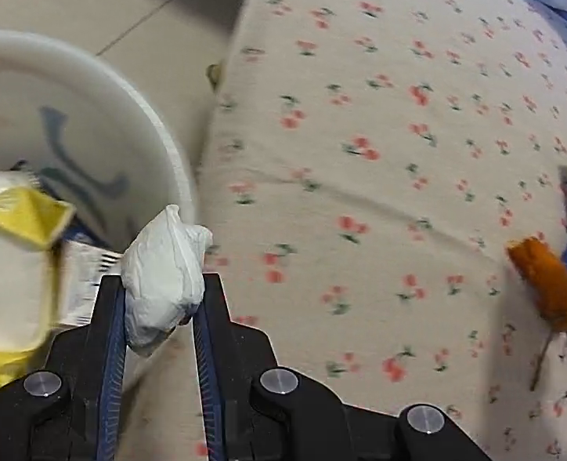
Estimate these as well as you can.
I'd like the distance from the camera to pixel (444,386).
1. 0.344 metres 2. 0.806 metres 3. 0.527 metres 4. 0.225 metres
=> 4
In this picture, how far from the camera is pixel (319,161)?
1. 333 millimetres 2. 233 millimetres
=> 2
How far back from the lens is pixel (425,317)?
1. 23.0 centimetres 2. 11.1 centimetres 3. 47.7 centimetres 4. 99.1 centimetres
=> 1
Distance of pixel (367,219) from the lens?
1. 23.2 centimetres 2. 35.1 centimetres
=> 1
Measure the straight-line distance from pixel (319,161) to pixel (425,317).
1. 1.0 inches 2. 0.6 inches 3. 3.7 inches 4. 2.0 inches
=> 3
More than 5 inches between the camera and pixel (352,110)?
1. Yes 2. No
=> 1
